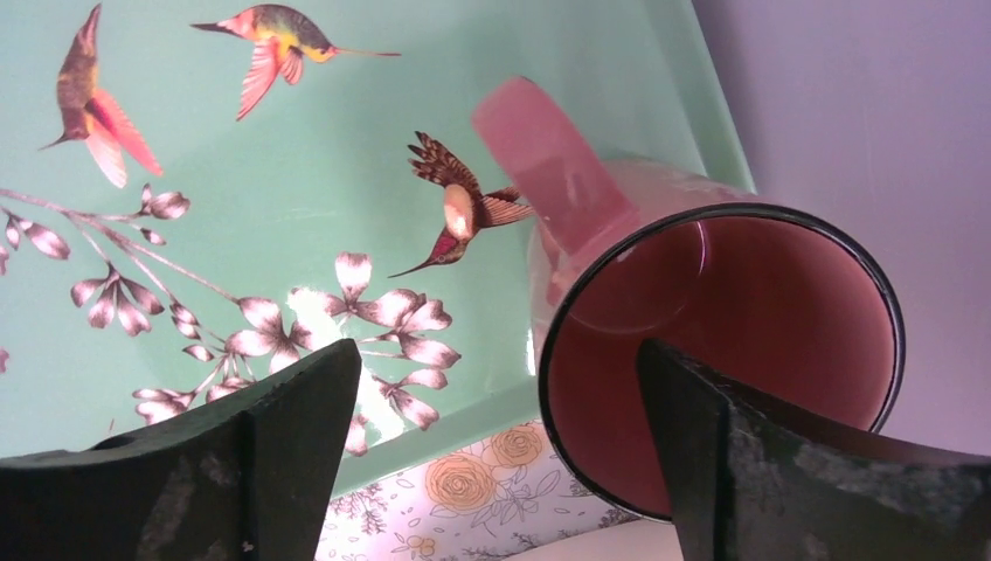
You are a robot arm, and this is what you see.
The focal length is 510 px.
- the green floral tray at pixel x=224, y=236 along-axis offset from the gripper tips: 8.5 cm.
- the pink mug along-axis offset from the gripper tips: 6.3 cm.
